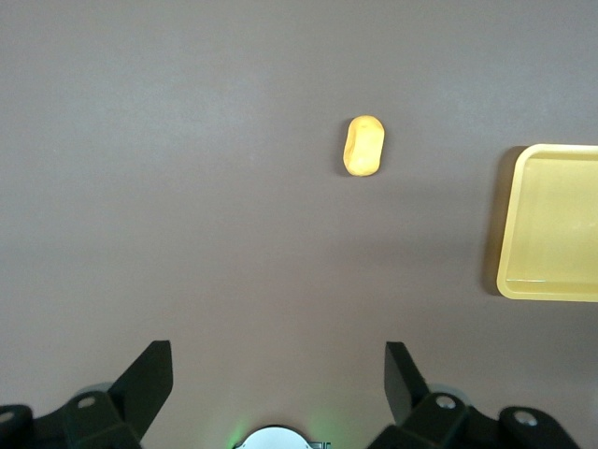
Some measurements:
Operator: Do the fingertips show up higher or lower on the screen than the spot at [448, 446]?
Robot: higher
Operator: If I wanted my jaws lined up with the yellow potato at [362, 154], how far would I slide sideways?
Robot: 10.0 centimetres to the right
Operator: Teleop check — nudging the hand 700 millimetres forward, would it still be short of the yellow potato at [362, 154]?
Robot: nope
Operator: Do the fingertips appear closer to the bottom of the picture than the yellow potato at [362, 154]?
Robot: yep
